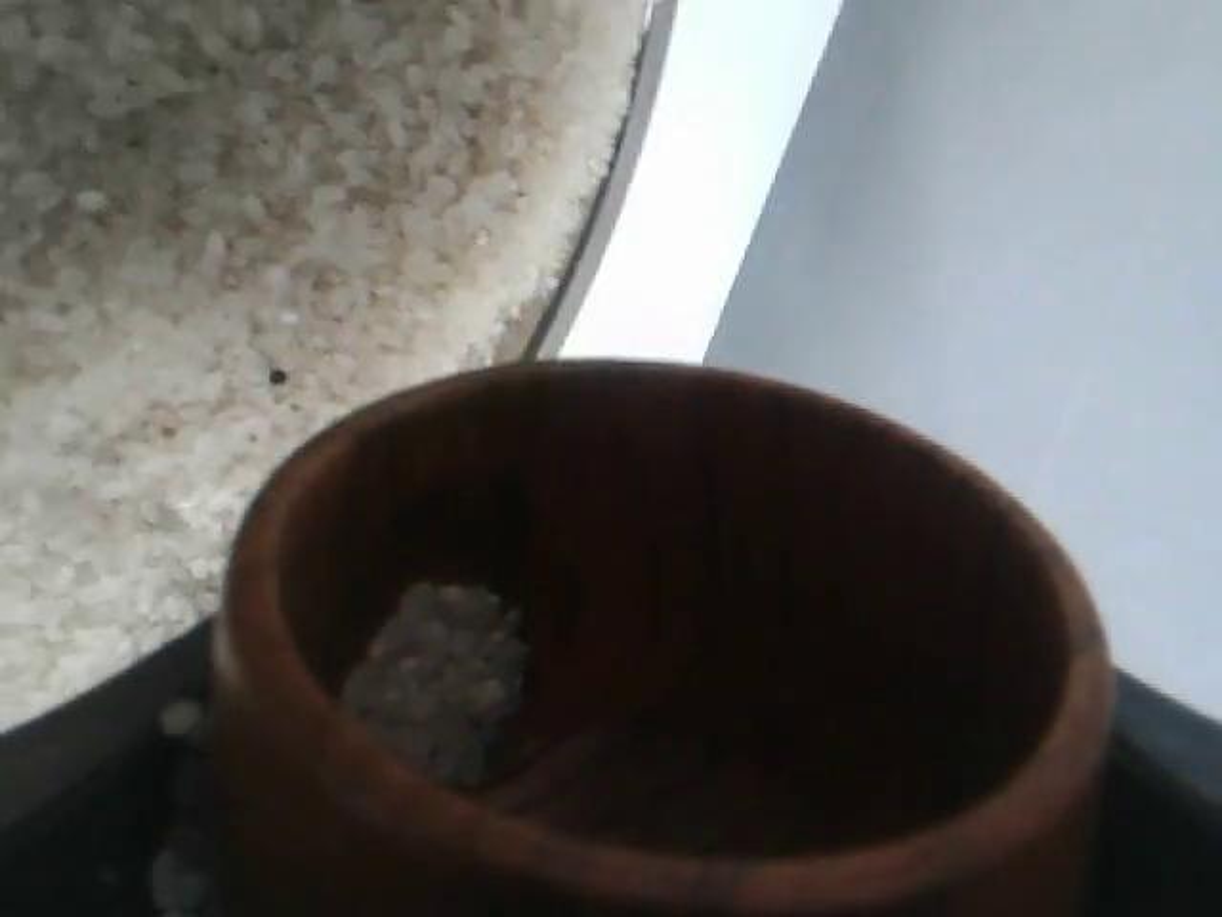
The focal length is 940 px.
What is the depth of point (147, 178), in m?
0.124
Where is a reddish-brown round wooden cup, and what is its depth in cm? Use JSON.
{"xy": [821, 673], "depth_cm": 11.6}
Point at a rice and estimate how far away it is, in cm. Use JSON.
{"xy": [287, 211], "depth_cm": 13.8}
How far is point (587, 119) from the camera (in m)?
0.160
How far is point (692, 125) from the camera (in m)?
0.272
